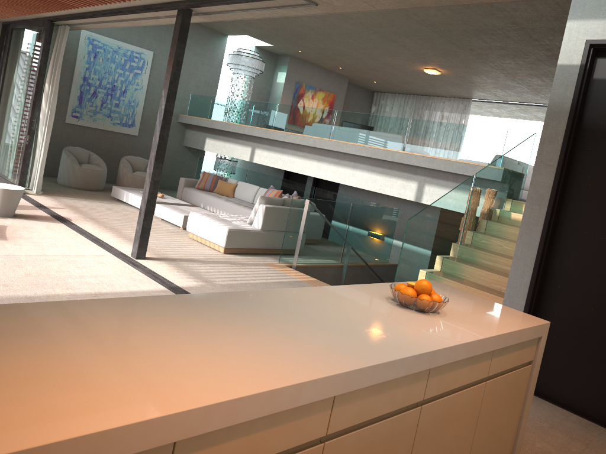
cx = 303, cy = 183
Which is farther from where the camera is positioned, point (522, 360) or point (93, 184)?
point (93, 184)

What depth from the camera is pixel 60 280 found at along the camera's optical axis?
4.85 m

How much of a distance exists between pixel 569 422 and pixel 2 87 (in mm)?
10424

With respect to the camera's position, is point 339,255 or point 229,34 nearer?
point 339,255

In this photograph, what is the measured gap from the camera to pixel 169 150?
13.3 meters

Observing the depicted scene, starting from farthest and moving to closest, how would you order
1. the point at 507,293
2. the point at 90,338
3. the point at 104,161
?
the point at 104,161
the point at 507,293
the point at 90,338

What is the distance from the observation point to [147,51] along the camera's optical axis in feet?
40.8

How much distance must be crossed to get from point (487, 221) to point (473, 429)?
4.79 meters

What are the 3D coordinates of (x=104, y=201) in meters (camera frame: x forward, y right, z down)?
(9.69, -3.68, 0.34)

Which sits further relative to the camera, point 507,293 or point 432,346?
point 507,293

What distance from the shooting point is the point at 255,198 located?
1064cm

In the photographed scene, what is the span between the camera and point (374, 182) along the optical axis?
922 centimetres

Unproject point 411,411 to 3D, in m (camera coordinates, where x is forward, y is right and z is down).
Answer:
(2.12, 0.44, 0.93)

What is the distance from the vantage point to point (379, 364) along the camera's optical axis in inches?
73.3

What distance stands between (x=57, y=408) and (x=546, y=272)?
4238 mm

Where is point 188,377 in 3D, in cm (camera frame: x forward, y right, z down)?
(146, -32, 54)

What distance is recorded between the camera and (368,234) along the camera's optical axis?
29.0 ft

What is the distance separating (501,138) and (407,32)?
3.45m

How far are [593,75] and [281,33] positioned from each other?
898cm

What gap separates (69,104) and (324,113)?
567 cm

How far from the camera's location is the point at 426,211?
5.92 m

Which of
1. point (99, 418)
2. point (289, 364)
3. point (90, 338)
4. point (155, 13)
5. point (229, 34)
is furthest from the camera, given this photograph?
point (229, 34)

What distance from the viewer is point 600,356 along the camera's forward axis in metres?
4.14
